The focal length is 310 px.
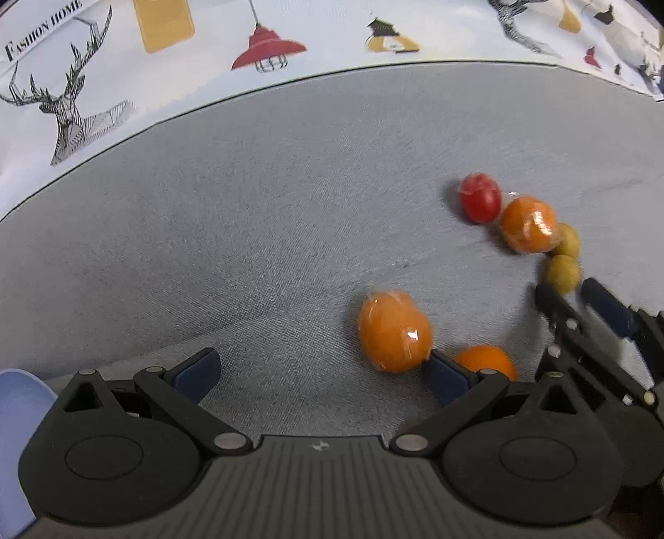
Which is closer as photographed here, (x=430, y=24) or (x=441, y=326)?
(x=441, y=326)

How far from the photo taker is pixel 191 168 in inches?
8.17

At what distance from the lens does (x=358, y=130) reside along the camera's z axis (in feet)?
0.701

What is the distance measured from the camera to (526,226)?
0.506 feet

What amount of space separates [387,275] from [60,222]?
27.6 centimetres

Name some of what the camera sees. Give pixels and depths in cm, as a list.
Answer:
- wrapped orange [391,331]: 13.5 cm
- grey mat [269,215]: 18.7 cm

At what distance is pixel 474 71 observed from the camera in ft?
0.825

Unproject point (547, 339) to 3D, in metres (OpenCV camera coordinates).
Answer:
(0.135, 0.038, 0.148)

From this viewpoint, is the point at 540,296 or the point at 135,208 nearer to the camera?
the point at 540,296

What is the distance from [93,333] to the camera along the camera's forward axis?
16.1cm

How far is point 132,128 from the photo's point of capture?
23.7 centimetres

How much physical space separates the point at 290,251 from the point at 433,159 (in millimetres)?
123

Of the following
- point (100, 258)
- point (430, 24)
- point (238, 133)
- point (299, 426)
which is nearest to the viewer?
point (299, 426)

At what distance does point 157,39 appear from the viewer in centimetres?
23.1

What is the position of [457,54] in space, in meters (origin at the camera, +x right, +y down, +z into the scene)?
(0.155, -0.256, 0.263)

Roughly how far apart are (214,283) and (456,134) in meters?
0.209

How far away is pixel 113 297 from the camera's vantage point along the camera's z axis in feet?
0.559

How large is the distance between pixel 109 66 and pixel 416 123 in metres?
0.344
